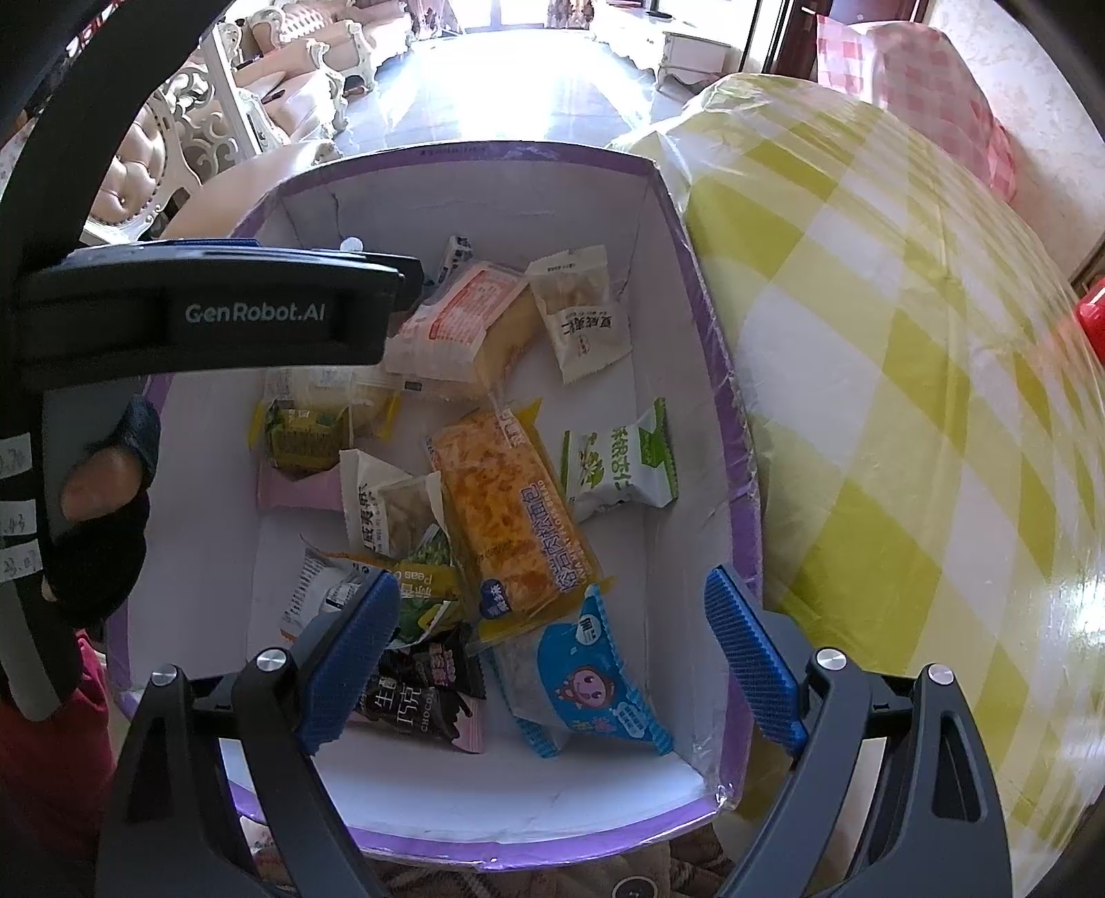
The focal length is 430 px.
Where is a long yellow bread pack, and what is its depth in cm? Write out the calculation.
Position in the image: (512, 519)
Endpoints: (449, 537), (563, 501)
Size in pixels = √((563 − 449)² + (537 − 501)²) = 120 px
True size ≈ 6.0 cm
Distance = focal length × true size / size in pixels = 430 × 6.0 / 120 = 21.5 cm
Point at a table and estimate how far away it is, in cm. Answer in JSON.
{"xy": [898, 415], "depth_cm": 12.5}
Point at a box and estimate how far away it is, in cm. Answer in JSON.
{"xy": [691, 291], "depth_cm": 17.0}
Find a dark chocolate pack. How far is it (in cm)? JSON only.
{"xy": [415, 691], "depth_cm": 17.3}
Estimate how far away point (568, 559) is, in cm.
19.3
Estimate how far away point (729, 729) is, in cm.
10.7
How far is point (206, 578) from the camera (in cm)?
16.9
